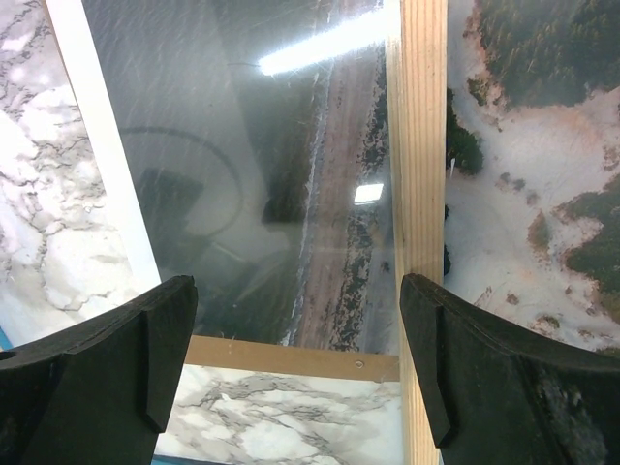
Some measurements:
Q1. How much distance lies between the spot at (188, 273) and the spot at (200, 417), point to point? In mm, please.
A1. about 127 mm

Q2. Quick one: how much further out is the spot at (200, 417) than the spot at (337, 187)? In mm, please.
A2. about 106 mm

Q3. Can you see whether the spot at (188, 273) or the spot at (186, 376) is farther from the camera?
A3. the spot at (186, 376)

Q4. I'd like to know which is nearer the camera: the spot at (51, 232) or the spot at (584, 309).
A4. the spot at (584, 309)

